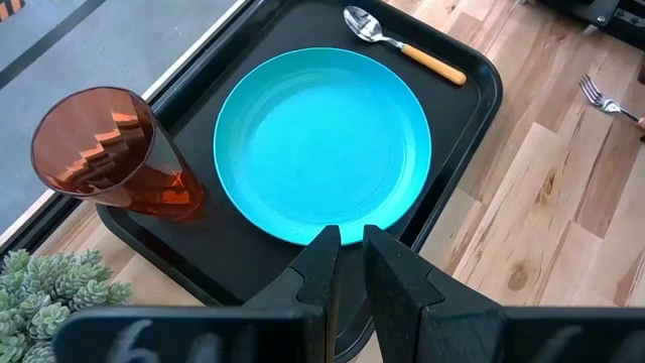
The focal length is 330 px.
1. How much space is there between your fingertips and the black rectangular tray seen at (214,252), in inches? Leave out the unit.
12
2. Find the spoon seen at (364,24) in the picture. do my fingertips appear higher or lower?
lower
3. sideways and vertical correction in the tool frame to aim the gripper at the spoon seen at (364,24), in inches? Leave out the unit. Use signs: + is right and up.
2, 4
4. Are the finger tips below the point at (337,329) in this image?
no
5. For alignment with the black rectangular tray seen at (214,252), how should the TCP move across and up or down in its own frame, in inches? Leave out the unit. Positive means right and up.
-5, -6
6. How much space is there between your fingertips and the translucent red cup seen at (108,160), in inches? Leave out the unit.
11
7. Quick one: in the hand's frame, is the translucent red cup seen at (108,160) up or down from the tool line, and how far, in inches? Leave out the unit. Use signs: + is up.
-1
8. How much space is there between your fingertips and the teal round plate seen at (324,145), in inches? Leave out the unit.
12
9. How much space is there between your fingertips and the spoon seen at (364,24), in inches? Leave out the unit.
17
